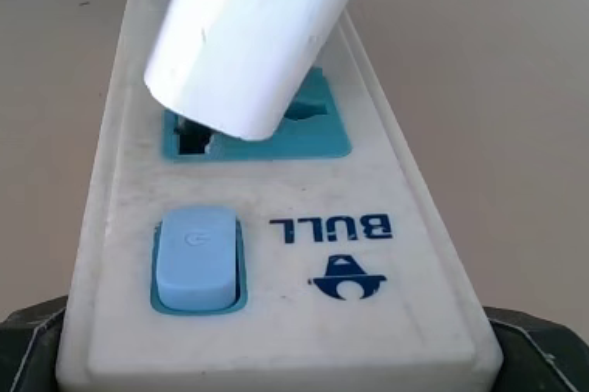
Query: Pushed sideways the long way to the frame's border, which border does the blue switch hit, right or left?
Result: Right.
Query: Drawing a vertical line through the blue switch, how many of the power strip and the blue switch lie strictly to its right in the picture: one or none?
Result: One.
